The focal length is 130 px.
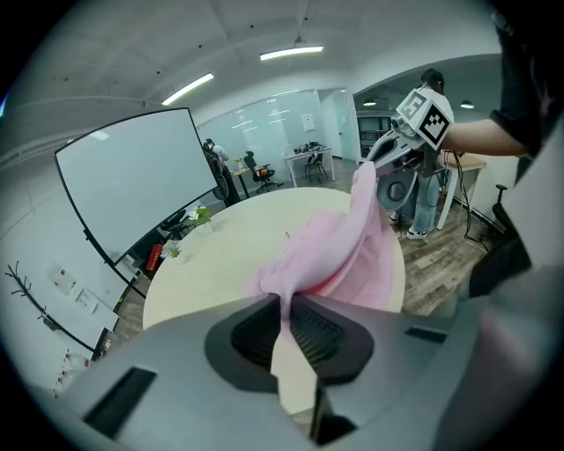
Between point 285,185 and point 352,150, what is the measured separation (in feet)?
7.980

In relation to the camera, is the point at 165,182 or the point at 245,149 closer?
the point at 165,182

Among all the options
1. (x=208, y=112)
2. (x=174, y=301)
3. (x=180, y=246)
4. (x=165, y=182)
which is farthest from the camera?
(x=208, y=112)

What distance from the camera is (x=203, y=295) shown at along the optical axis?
1.056ft

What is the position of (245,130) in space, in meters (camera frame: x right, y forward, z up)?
(-0.967, 3.020, 2.585)

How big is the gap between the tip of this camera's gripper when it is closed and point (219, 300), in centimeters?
28.5

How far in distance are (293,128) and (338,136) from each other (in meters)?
1.922

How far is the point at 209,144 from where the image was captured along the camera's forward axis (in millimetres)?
1973

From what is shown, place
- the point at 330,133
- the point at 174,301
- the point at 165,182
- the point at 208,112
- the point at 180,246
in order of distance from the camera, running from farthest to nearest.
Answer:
the point at 330,133, the point at 208,112, the point at 165,182, the point at 180,246, the point at 174,301

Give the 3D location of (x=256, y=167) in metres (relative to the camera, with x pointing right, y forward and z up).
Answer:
(-0.654, 3.294, 1.576)

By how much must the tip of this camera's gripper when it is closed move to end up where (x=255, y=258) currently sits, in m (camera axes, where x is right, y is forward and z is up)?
(-0.090, 0.287, -0.042)

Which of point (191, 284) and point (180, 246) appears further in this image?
point (180, 246)

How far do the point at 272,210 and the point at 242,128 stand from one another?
3607 mm

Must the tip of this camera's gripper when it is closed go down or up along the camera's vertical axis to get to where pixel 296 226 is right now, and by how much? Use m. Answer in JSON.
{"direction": "up", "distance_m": 0.056}

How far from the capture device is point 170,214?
0.902 m

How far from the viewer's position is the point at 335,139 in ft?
12.964

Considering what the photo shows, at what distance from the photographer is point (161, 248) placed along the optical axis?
1.081 m

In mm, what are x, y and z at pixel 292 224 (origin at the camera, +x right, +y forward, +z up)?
(39, 496, 12)

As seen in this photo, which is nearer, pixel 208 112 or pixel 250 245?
pixel 250 245

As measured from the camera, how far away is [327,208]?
1.725 ft

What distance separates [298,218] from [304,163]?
3.580m

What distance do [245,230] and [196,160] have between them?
3.435ft

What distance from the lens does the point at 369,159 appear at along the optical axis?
24.0 centimetres

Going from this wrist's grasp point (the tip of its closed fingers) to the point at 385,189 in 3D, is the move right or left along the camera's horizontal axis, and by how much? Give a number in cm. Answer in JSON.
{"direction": "right", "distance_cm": 20.6}

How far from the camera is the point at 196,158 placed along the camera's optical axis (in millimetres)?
1057

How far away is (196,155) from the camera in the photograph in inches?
41.42

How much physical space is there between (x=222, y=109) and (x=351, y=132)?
3654mm
